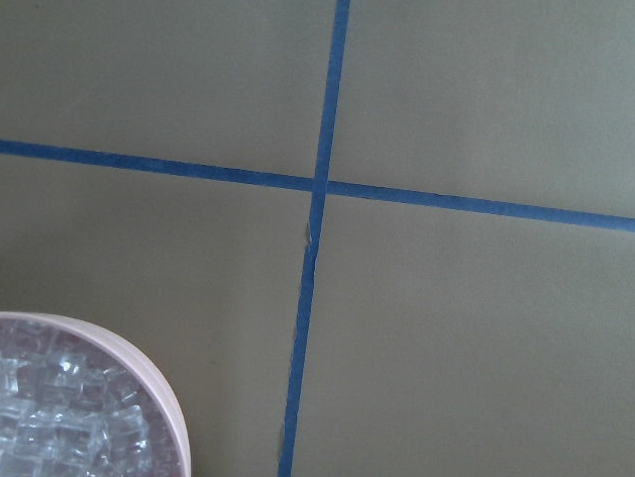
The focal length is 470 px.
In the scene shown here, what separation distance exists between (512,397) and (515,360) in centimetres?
2.9

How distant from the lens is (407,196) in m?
0.350

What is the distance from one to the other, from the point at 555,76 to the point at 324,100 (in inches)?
6.95

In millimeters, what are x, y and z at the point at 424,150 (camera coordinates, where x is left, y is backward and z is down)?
(-80, -349, -66)

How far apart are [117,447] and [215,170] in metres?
0.192

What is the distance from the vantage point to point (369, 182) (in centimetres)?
34.9

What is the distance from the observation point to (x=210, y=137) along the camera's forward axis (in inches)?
13.53

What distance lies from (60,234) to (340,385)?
0.773 feet

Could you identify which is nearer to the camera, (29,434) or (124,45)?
(29,434)

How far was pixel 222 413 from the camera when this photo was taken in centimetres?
34.9

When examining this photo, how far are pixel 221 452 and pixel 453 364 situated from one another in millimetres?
187

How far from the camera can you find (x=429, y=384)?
0.354m

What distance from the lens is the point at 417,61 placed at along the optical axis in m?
0.347

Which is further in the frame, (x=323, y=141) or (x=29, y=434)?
(x=323, y=141)

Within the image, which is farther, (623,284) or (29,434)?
(623,284)

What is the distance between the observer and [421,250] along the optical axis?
0.351 m

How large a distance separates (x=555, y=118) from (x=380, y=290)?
18.7cm

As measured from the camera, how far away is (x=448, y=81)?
13.72 inches

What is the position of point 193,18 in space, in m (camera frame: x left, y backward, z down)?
(0.091, -0.341, -0.161)

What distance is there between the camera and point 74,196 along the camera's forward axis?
0.341m

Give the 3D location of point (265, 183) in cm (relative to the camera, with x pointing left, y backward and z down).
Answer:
(3.9, -34.6, -4.1)
